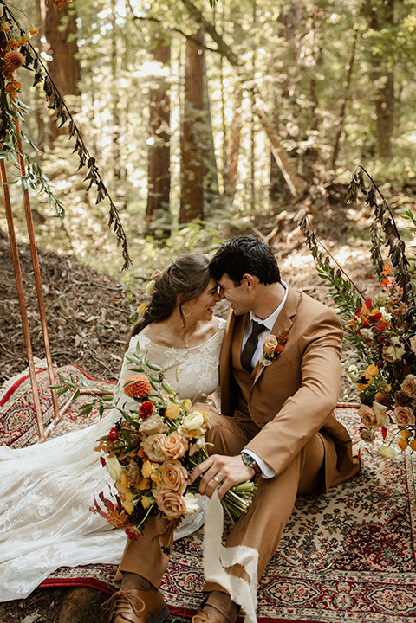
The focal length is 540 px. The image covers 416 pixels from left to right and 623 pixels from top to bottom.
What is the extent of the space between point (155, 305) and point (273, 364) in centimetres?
72

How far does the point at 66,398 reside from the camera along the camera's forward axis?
417 centimetres

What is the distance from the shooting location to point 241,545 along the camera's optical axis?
2.10 m

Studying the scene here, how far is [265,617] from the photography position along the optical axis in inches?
82.7

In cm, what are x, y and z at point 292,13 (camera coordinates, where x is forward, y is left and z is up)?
(769, -121, 427)

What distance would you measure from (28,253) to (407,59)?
5642 millimetres

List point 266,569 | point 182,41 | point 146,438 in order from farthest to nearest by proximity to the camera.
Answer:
point 182,41 > point 266,569 > point 146,438

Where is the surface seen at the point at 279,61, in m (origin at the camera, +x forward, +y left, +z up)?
(7.30, -0.97, 3.41)

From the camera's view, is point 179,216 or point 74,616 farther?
point 179,216

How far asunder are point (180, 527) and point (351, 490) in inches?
37.4

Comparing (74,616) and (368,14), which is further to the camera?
(368,14)

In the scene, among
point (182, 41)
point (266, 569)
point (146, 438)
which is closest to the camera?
point (146, 438)

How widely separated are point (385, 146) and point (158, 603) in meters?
8.73

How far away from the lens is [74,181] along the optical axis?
8.41 metres

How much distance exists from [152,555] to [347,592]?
2.70 feet

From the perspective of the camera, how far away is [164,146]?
933 cm

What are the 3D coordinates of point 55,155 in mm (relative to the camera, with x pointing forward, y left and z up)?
(8328, 2356, 2424)

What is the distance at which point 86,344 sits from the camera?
507 centimetres

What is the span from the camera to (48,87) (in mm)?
2619

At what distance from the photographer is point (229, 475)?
2.06 m

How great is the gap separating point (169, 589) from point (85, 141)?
8055 mm

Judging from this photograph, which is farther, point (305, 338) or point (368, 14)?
point (368, 14)

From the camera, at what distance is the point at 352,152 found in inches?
409
